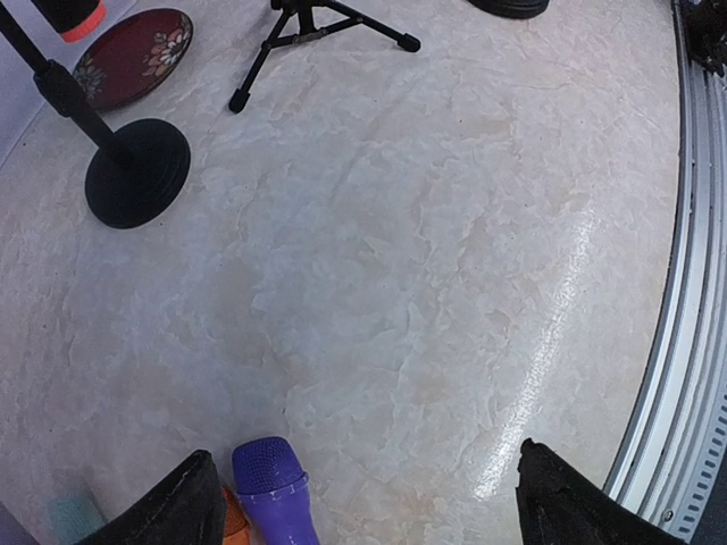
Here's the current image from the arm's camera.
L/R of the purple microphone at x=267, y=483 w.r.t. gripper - Left.
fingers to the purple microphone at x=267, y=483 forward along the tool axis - 7.5 cm.
